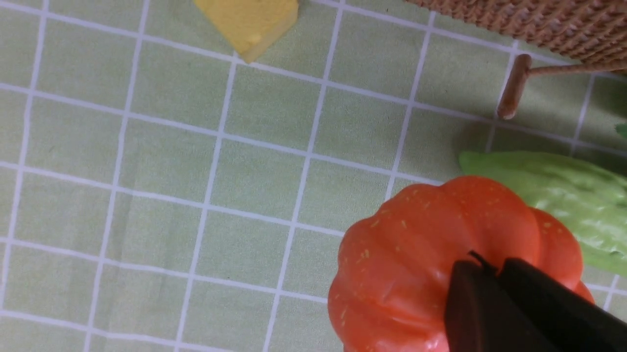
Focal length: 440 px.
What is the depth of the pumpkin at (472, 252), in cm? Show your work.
Actual span ≈ 7.2 cm
Opposite edges: (327, 303), (559, 222)
Apparent span = √((559 − 327)² + (303 − 222)²) = 246 px
Distance from the camera = focal length × actual span ÷ apparent span = 440 × 7.2 ÷ 246 = 12.9 cm
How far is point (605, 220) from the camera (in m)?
0.204
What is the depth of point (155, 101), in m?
0.228
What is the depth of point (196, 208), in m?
0.236
